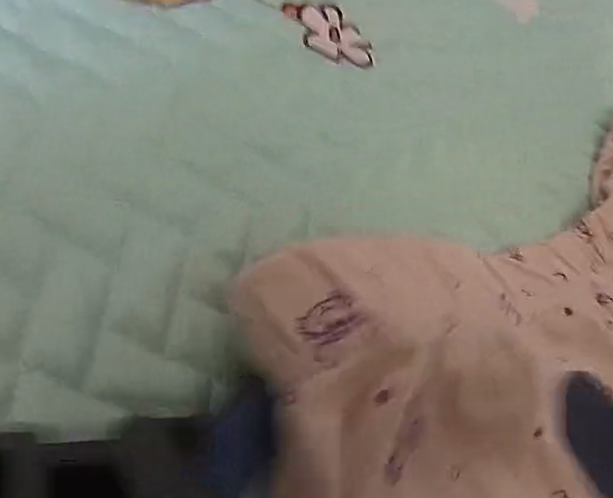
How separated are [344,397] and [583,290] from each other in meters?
0.136

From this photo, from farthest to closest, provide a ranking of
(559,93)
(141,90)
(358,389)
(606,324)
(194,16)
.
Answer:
1. (559,93)
2. (606,324)
3. (194,16)
4. (141,90)
5. (358,389)

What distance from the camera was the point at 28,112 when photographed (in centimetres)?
14.9

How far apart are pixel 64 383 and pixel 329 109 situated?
0.392ft

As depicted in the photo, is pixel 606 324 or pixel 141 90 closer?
pixel 141 90

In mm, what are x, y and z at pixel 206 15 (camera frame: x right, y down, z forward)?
(-31, -69, 197)

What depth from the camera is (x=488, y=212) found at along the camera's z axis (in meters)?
0.234

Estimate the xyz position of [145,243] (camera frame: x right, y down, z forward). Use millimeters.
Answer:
(-37, -1, 154)

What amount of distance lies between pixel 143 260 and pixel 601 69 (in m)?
0.311

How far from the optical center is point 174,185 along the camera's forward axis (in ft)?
0.543

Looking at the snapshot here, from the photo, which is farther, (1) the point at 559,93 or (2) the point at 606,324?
(1) the point at 559,93

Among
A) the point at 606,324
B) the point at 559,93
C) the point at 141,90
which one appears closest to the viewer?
the point at 141,90

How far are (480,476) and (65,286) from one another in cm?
10.5

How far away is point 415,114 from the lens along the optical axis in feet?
0.772

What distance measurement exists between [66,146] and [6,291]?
0.127ft

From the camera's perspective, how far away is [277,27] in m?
0.214

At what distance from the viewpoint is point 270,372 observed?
144 mm

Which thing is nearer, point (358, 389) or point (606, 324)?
point (358, 389)

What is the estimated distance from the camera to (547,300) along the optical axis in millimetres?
221

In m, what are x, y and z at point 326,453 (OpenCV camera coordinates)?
(0.003, 0.041, 0.134)

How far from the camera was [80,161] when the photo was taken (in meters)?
0.152

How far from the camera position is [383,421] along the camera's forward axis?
0.480 feet

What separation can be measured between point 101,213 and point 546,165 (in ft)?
0.636
